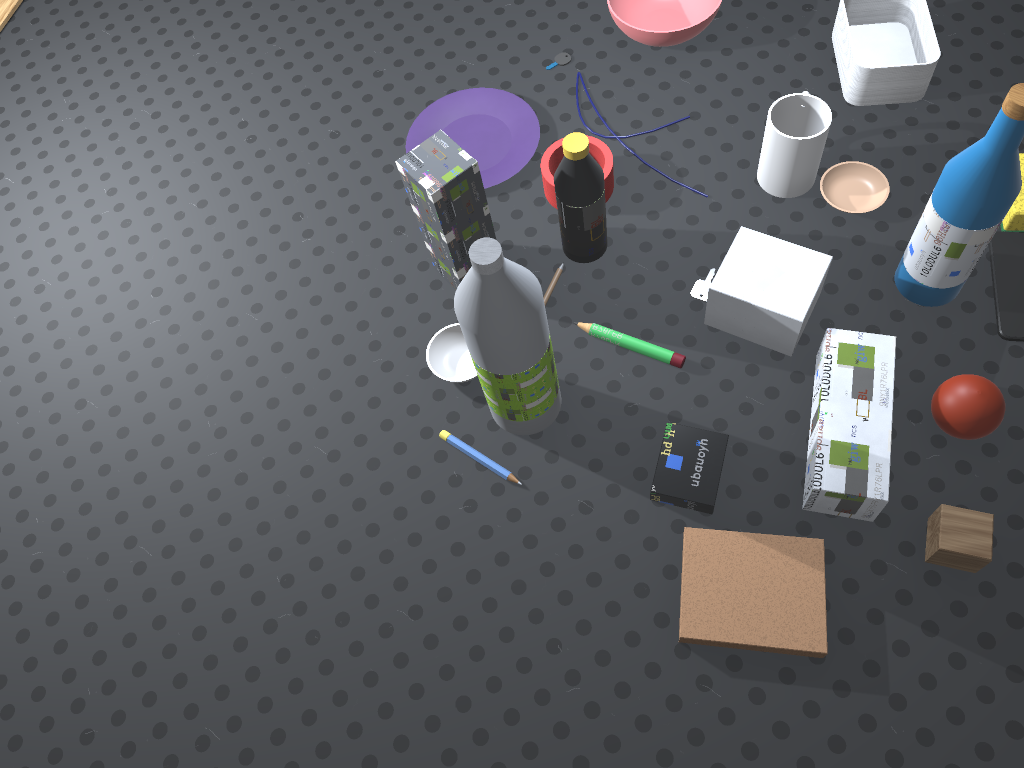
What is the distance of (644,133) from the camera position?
1202mm

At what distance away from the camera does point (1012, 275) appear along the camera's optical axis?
101.6 centimetres

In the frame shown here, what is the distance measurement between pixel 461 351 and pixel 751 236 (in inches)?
14.96

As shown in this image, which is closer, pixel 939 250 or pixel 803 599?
pixel 803 599

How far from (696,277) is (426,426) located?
0.393 m

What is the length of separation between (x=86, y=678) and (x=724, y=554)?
0.719 meters

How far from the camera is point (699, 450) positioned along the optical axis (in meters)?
0.946

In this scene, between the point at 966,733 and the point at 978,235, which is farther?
the point at 978,235

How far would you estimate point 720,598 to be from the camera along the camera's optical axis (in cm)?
87.1

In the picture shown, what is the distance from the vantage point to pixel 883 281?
1.045m

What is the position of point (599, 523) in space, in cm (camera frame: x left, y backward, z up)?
(-9.8, -95.1, -15.7)

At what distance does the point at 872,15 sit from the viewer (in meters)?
1.226

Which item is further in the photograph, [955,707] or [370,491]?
[370,491]

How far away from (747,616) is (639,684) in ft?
0.428

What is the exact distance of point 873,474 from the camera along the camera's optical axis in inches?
34.19

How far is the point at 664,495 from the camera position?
929 mm

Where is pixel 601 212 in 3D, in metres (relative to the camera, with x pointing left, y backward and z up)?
(-0.110, -1.042, 0.211)
